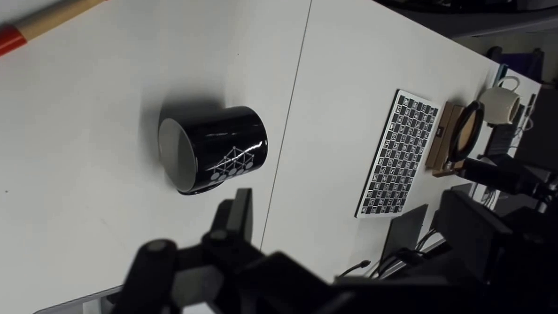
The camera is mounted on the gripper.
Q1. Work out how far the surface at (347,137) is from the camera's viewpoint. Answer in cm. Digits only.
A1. 65

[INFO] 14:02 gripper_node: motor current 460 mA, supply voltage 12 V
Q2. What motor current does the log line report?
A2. The reported motor current is 460 mA.

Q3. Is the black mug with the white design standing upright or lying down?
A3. Lying on its side

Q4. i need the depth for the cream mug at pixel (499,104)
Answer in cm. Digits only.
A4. 104

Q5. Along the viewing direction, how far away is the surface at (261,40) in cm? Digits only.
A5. 44

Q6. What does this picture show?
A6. A black mug with a white design rests on a white tabletop, with a keyboard and assorted clutter off to the right and dark gripper parts in the foreground.

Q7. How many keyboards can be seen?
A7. There is one keyboard.

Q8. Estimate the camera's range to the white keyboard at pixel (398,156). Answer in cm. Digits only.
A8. 80

